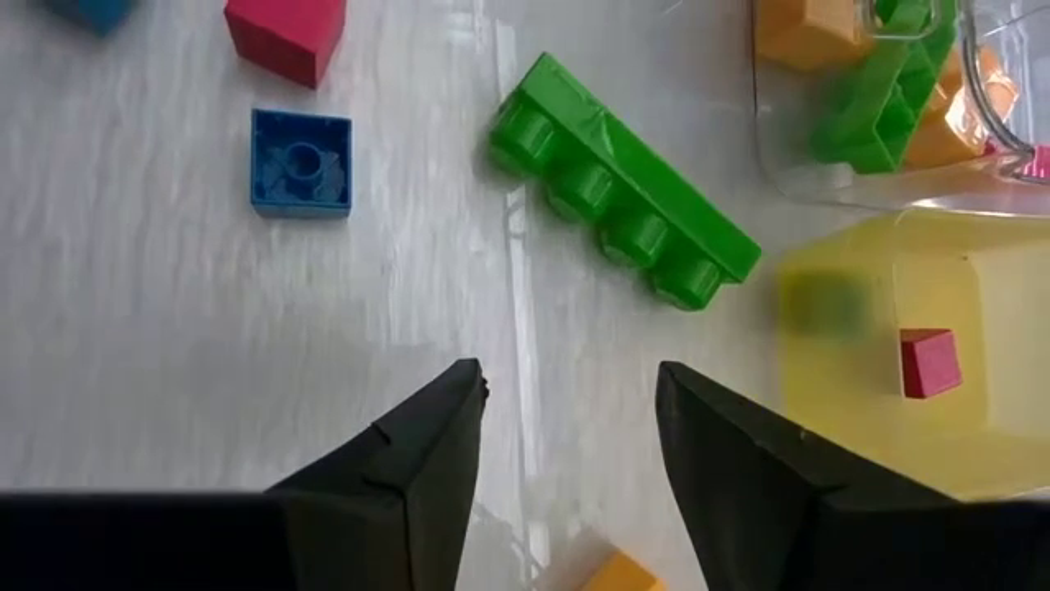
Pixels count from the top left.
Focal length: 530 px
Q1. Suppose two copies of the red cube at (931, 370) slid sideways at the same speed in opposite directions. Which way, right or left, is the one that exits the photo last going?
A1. left

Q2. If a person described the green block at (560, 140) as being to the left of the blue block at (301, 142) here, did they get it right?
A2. no

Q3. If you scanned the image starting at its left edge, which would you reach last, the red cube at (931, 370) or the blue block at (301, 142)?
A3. the red cube

